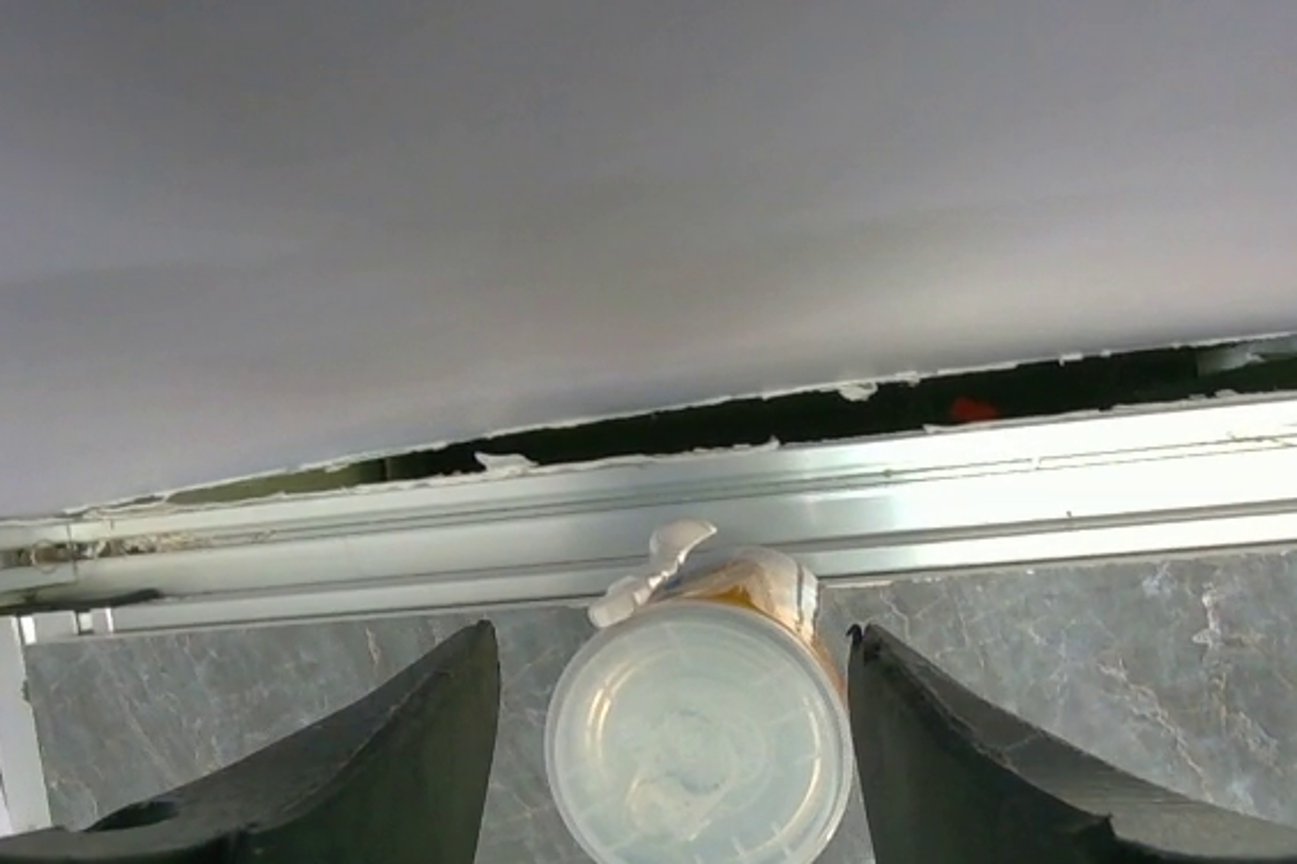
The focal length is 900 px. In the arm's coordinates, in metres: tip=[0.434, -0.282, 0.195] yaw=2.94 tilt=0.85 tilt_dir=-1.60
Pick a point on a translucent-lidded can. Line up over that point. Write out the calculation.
Translucent-lidded can: pixel (699, 736)
Going straight down, the gripper lands at: (704, 627)
Gap right in the image: about -0.001 m
Gap up in the image: about -0.023 m
Image right, in the arm's axes = (cos(yaw), sin(yaw)) = (cos(2.94), sin(2.94)) = (-0.980, 0.200)
Image up, in the arm's axes = (-sin(yaw), cos(yaw)) = (-0.200, -0.980)
Move = gap right * image right + gap up * image up = -0.001 * (-0.980, 0.200) + (-0.023) * (-0.200, -0.980) = (0.006, 0.022) m
New position = tip + move = (0.434, -0.282) + (0.006, 0.022) = (0.440, -0.260) m
Distance to move = sqrt(0.006^2 + 0.022^2) = 0.023 m
Lined up already (within 0.02 m)? 0.023 >= 0.02, so no
